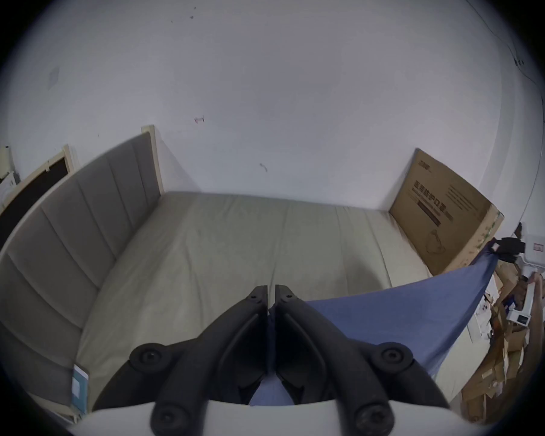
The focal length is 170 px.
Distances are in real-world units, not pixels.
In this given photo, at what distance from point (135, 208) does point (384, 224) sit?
4.359 ft

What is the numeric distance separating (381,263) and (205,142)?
1.006 metres

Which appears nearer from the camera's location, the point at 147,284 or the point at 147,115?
the point at 147,284

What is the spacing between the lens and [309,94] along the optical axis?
2.078 feet

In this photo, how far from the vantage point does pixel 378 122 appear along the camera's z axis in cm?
69.8

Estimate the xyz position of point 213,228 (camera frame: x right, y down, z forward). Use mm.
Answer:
(-245, 44, 693)

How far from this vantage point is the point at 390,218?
992 millimetres

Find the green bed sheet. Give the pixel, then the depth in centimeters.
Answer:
(231, 251), 61.2 centimeters

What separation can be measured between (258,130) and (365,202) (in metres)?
0.785

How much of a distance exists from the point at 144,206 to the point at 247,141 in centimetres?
59.0

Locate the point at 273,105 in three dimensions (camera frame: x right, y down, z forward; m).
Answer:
(0.004, -0.507, 0.664)

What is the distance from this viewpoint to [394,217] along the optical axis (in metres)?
1.010

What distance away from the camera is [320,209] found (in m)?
0.930

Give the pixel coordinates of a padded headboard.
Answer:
(74,224)

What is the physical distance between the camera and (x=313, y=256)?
64.5 cm

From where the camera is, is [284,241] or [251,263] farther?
[284,241]

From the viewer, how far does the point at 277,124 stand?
28.50 inches

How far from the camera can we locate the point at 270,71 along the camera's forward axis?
564mm

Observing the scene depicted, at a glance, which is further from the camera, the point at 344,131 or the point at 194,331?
the point at 344,131
